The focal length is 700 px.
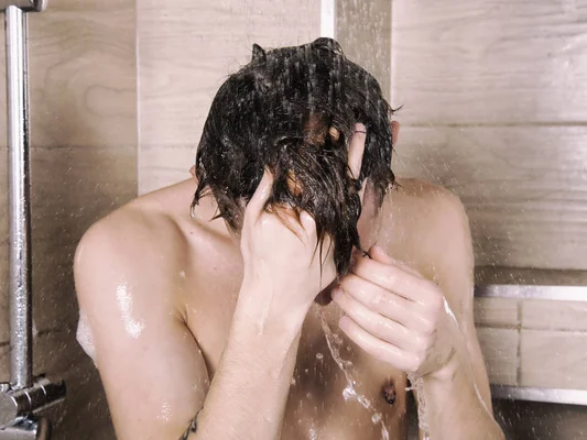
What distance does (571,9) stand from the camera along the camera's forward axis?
64.1 inches

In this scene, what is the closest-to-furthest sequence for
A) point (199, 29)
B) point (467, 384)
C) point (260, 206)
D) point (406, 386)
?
point (260, 206) → point (467, 384) → point (406, 386) → point (199, 29)

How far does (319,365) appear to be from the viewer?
3.89ft

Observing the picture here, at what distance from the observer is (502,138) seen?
169cm

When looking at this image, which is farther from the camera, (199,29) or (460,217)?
(199,29)

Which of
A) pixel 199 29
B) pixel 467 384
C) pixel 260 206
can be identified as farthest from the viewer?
pixel 199 29

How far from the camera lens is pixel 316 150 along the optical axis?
86cm

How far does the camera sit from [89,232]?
108 centimetres

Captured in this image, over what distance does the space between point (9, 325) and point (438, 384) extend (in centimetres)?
71

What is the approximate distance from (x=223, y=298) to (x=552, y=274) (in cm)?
86

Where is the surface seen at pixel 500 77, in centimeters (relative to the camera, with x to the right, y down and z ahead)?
(50, -34, 168)

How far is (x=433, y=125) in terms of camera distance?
1.71 meters

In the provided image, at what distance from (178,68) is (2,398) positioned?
0.85m

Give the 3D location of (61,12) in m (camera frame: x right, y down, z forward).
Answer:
(-0.44, -0.39, 1.33)

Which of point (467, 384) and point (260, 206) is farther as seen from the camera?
point (467, 384)

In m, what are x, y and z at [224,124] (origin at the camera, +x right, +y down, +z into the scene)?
(-0.09, -0.13, 0.94)

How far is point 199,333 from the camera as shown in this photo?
112 cm

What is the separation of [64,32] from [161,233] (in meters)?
0.49

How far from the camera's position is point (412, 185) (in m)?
1.33

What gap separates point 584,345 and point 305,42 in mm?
845

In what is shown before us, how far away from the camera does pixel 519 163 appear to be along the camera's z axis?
5.55 ft

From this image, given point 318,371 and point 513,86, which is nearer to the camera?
point 318,371

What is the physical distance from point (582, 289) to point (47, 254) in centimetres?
106
